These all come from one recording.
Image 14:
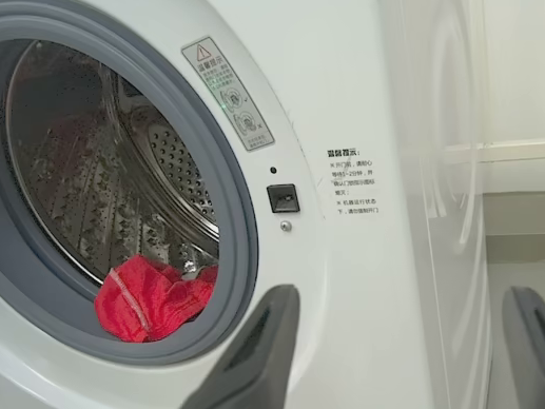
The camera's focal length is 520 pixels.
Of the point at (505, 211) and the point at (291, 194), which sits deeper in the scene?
the point at (505, 211)
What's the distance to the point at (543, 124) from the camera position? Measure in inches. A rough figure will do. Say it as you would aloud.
thirty-nine inches
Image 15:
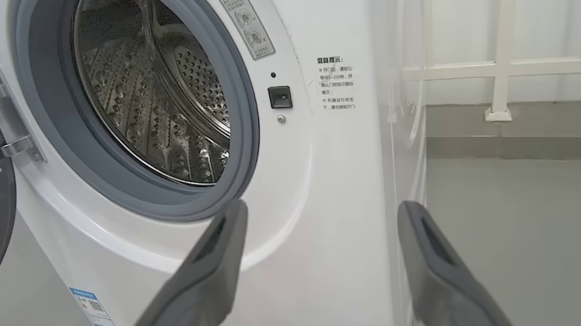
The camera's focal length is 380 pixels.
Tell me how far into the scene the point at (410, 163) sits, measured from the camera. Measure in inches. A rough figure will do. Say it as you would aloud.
eighteen inches
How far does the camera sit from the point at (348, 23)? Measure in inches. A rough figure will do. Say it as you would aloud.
eleven inches
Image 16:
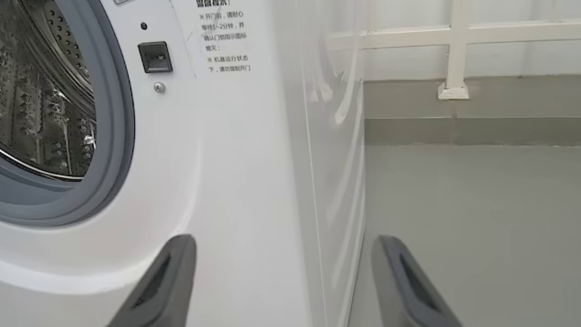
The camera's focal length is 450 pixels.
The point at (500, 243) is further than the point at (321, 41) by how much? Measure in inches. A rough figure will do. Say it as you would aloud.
fifteen inches
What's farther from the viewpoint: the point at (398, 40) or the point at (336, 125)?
the point at (398, 40)
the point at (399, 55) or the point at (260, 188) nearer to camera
the point at (260, 188)
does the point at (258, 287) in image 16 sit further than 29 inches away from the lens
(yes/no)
no
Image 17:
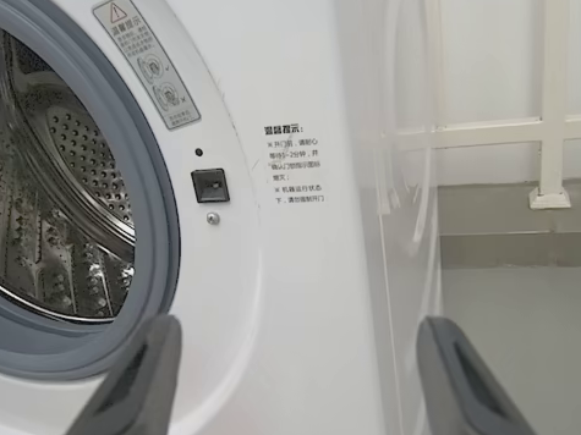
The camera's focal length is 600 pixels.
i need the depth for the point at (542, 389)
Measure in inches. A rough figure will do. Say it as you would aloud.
thirty-one inches
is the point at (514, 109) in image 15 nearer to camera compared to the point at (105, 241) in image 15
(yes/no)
no
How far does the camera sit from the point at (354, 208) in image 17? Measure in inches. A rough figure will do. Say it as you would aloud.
thirteen inches
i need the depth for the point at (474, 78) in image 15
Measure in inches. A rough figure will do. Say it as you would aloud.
forty inches
